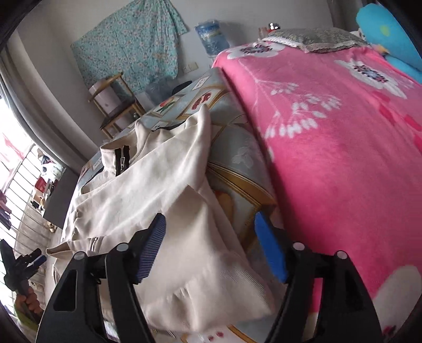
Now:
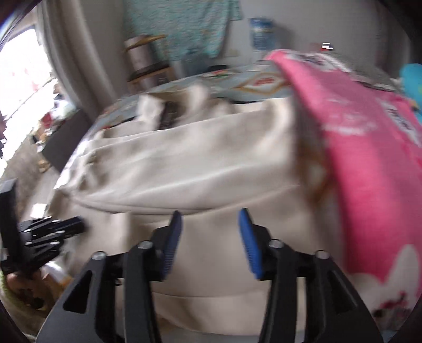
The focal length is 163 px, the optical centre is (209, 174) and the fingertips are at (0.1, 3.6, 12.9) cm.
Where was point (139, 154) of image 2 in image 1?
[106, 201]
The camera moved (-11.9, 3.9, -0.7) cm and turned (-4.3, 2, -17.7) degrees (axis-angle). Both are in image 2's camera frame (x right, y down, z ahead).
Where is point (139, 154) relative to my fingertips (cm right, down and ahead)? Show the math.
Same point in image 1: (106, 201)
Lens distortion: too large to triangulate
Estimated depth ~ 27.1 cm
Right of the camera ~ -12.4 cm
Down from the camera ~ -3.6 cm
From the fingertips = (right, down, depth) - fingertips = (-12.4, -3.6, 27.1) - (0.1, 3.6, 12.9) = (-12.5, -7.2, 14.2) cm
Between the fingers? no
